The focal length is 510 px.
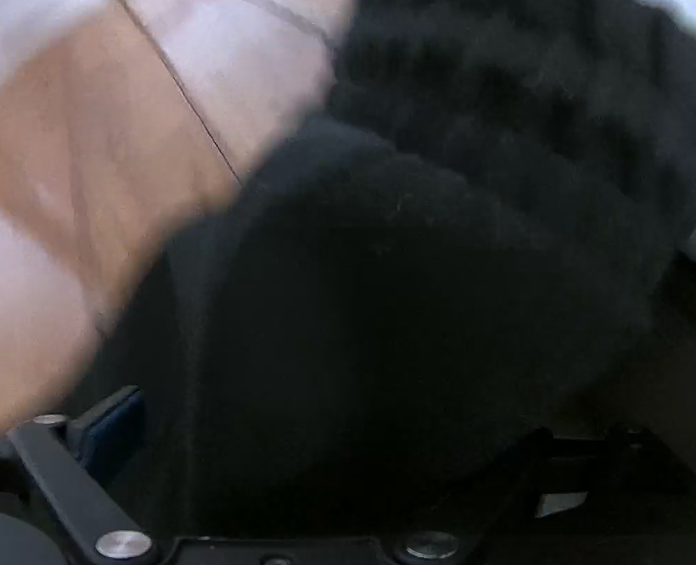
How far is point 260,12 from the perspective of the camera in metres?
0.504

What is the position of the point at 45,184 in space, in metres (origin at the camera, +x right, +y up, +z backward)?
(-0.316, 0.106, -0.480)

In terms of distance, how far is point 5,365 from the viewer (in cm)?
33.7

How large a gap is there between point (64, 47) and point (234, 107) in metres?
0.660

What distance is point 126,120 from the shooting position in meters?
0.482

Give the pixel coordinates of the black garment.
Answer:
[424,280]

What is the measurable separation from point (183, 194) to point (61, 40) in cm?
79.0

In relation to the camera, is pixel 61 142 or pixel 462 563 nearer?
pixel 462 563

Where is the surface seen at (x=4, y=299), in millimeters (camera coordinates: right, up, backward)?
(-301, -16, -390)

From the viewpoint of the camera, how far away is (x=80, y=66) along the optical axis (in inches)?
26.67

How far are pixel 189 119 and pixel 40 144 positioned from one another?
0.281 m

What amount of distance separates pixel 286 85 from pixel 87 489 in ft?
1.235

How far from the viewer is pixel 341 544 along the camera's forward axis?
0.061 m

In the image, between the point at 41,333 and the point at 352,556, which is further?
the point at 41,333

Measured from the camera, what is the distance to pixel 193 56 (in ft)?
1.644

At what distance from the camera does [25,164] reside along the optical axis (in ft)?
1.784

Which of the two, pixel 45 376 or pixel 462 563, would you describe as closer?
pixel 462 563

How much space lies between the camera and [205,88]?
17.56 inches
